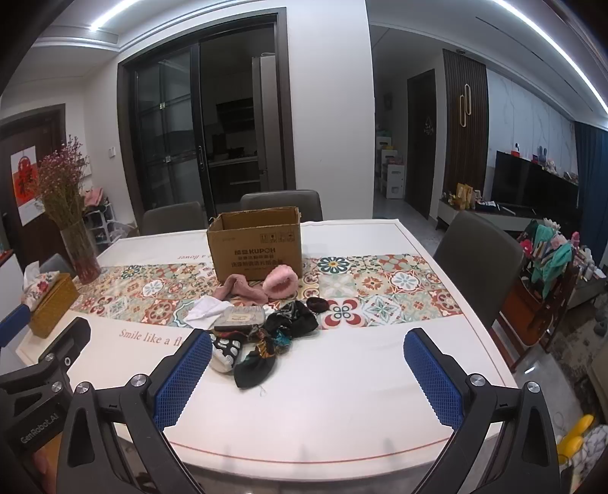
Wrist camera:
Query: How far is it from the spot at (388,227) over to the spot at (136,149) (cm)? No need to be exact.
Result: 216cm.
Query: Give an estimate of the distance between the spot at (162,274) and the spot at (310,329). Give it in cm. No need to be exact.
Result: 53cm.
Query: Determine the distance from the spot at (377,192) to the spot at (366,141). Give it in cm. No need to be exact.
Result: 263cm.
